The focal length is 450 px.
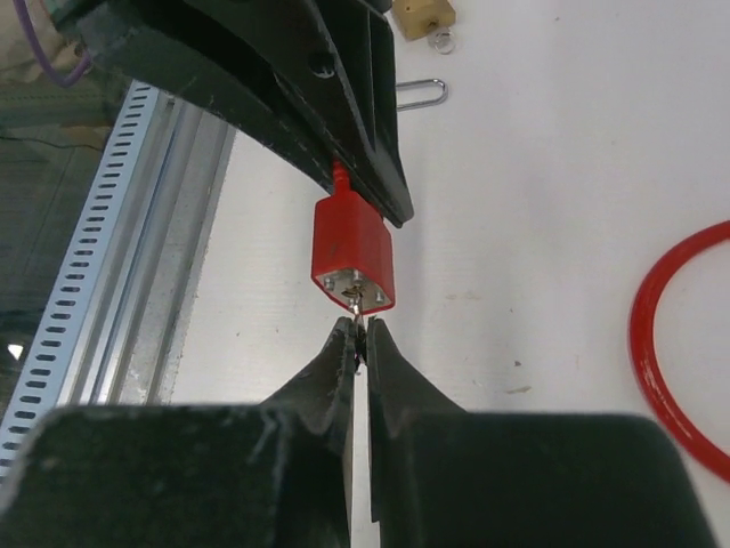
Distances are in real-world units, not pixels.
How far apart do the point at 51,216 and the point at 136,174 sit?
13.0cm

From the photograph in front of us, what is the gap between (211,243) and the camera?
0.348m

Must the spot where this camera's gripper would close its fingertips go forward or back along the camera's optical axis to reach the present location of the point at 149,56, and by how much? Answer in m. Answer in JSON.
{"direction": "back", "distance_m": 0.037}

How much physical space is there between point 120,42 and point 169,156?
313 mm

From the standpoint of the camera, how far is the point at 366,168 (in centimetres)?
15.9

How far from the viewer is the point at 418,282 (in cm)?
31.1

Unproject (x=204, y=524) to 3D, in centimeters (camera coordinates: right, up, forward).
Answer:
(-1.1, -1.7, 2.9)

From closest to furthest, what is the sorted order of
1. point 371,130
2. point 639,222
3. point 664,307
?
point 371,130, point 664,307, point 639,222

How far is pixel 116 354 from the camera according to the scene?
329 mm

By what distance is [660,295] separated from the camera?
27.5cm

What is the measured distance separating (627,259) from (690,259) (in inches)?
1.50

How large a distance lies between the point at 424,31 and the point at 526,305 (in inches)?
10.31

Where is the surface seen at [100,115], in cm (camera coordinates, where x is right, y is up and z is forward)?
(-28.9, 17.5, 47.8)

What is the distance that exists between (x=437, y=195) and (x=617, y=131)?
0.144 m

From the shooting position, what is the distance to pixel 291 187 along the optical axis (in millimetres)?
356

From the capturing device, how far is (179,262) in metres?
0.350

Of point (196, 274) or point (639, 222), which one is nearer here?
point (639, 222)

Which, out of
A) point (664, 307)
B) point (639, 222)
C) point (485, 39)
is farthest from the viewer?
point (485, 39)

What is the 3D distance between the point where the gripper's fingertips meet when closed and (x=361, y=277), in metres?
0.020

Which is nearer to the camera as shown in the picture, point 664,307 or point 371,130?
point 371,130

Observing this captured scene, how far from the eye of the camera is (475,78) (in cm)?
37.0

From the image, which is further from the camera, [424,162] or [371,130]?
[424,162]

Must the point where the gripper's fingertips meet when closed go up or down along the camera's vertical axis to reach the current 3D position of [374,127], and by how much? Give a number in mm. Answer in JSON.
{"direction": "up", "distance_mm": 74}

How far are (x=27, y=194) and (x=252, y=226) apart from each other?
316 mm

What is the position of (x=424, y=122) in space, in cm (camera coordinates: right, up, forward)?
(4.7, 12.6, 36.0)

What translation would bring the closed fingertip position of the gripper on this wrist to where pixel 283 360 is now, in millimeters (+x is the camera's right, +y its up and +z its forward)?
(-56, -39, 155)

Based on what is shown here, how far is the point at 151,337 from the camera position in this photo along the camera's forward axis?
32.9 centimetres
